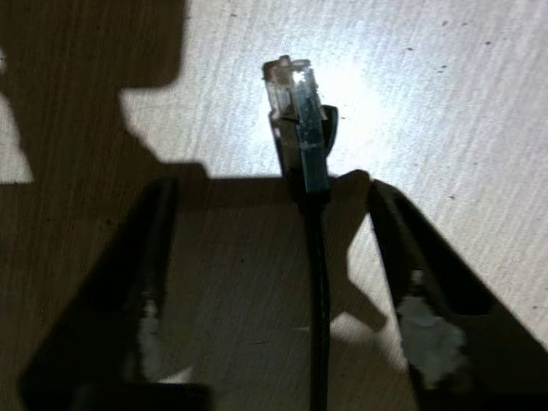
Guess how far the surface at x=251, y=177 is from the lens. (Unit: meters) 0.116 m
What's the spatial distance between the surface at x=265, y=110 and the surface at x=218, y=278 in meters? 0.052 m
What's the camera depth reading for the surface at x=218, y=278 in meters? 0.125 m
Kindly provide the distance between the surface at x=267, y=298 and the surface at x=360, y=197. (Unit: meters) 0.043 m
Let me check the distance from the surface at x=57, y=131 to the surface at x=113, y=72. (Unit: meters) 0.022 m
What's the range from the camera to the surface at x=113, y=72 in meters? 0.100 m
